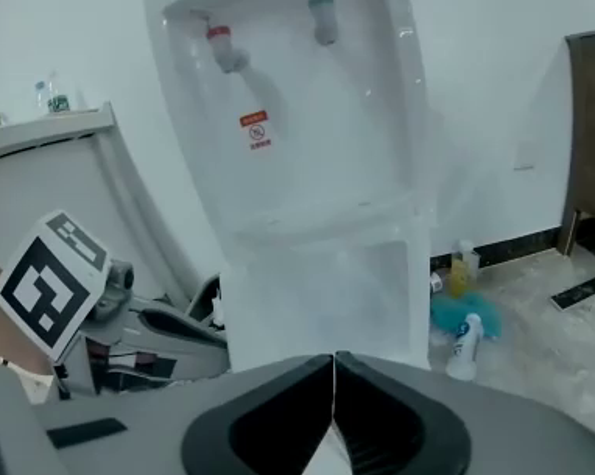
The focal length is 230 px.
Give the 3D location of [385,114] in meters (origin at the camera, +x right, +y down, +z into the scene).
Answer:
(0.100, -0.146, 0.245)

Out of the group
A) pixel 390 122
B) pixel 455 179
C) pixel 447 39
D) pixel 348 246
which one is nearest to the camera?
pixel 390 122

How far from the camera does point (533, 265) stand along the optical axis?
1.901 ft

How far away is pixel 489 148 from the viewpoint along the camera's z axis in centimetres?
50.2

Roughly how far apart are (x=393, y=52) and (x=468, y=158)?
0.49 meters

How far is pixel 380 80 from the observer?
0.23 m

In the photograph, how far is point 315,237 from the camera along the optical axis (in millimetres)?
291

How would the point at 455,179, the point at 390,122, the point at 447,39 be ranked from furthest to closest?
the point at 455,179, the point at 447,39, the point at 390,122

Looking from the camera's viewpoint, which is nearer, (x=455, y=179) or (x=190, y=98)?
(x=190, y=98)

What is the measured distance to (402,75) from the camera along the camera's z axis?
0.21 m

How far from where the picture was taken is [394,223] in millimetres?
276

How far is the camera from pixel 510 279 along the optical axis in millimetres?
581

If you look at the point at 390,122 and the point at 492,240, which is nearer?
the point at 390,122

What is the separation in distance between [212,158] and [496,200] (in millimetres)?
768

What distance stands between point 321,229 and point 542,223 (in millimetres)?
879

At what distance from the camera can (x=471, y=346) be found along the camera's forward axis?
0.41m

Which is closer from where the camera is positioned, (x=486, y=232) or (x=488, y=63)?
(x=488, y=63)

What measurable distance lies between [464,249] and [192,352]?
68.8cm

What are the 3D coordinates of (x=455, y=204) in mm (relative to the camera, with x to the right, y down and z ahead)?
(464, -98, 595)

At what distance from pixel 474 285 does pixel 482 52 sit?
0.66 metres

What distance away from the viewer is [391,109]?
0.24 meters

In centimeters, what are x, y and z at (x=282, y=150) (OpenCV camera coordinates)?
(-2.0, -10.9, 28.8)

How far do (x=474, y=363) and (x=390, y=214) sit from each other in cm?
42.8
